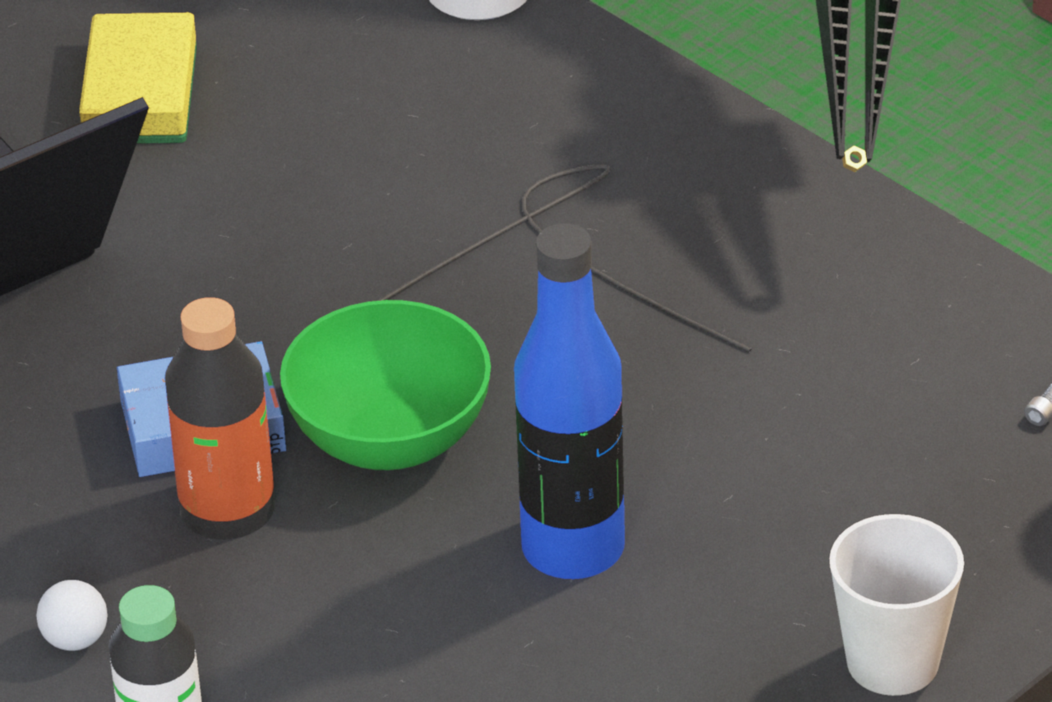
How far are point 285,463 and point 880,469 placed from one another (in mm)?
352

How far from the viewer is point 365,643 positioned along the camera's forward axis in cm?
254.0

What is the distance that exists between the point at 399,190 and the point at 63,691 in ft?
1.54

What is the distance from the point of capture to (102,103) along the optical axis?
2865 millimetres

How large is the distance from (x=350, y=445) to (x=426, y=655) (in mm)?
142

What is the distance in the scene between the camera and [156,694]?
8.026ft

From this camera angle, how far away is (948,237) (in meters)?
2.79

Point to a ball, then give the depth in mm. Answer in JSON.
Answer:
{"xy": [71, 615], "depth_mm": 2516}

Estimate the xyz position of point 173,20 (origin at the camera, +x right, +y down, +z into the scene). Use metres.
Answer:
(-0.231, -0.217, 2.927)

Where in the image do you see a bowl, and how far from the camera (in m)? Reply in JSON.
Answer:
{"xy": [385, 382], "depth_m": 2.691}

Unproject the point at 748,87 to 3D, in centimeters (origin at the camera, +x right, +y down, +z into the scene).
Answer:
(19.5, -23.1, 391.4)

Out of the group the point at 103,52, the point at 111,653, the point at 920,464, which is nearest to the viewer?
the point at 111,653

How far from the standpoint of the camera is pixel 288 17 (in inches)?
116.99

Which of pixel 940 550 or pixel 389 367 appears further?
pixel 389 367

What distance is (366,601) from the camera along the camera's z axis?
2565 millimetres

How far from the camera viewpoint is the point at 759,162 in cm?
284.6

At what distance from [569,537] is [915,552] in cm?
20.0

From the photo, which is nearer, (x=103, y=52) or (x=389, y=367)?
(x=389, y=367)

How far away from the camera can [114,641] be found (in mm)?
2445
